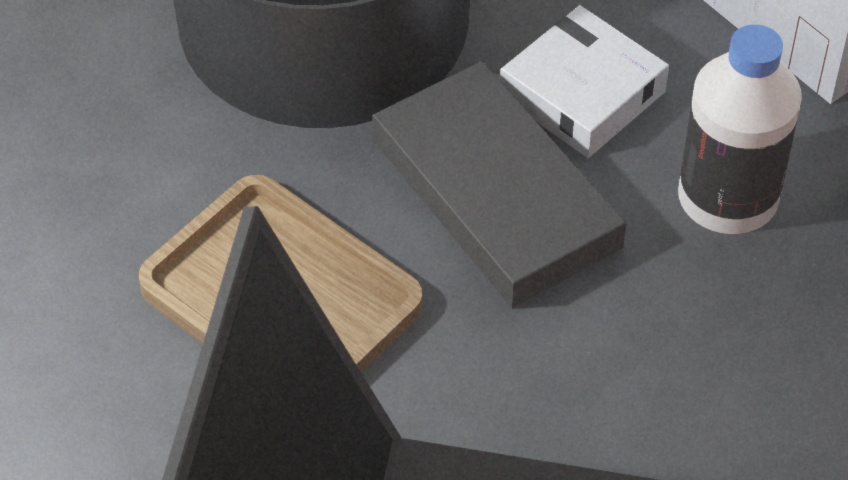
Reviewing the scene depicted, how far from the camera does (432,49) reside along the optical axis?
1.376m

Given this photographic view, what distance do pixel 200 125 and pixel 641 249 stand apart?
0.294 m

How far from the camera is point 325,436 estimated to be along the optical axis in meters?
1.143

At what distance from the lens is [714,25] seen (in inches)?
56.86

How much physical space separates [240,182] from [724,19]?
0.349 meters

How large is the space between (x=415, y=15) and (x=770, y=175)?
237 millimetres

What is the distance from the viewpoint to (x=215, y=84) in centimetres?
139.7

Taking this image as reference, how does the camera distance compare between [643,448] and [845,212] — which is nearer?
[643,448]

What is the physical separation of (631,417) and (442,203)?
0.587 feet

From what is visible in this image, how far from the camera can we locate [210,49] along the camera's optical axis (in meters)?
1.369

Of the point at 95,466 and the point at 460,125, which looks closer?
the point at 95,466

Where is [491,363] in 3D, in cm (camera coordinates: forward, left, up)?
(128.2, -4.0, -7.3)

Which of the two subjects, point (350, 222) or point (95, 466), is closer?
point (95, 466)

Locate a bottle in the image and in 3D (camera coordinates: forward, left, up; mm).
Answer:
(740, 134), at (1264, -184, 62)

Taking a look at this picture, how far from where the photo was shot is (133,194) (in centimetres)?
135.7

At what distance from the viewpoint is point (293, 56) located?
1.333 meters

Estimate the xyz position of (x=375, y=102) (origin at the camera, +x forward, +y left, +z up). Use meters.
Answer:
(1.380, 0.031, 0.087)

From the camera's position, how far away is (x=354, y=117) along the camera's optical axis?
138.5 centimetres
